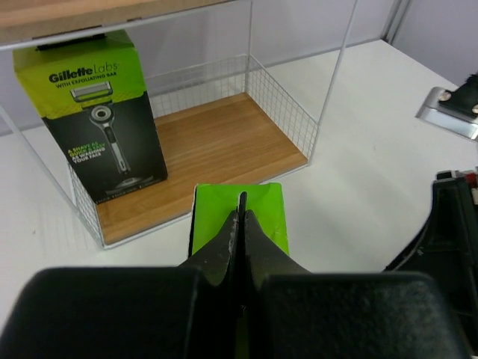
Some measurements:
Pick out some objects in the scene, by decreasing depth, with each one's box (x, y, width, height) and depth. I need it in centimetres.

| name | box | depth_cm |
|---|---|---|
| white wire shelf rack | [0, 0, 358, 248] | 56.9 |
| black green razor box | [13, 31, 154, 172] | 26.6 |

